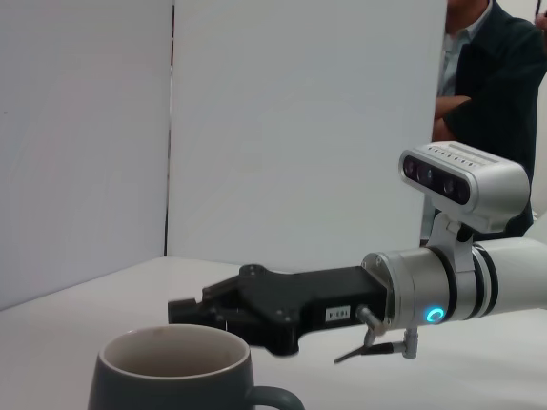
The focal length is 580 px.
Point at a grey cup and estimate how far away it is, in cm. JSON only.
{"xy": [174, 393], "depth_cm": 28.5}
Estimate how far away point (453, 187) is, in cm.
37.8
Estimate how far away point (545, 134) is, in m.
1.957
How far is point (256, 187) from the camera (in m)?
0.872
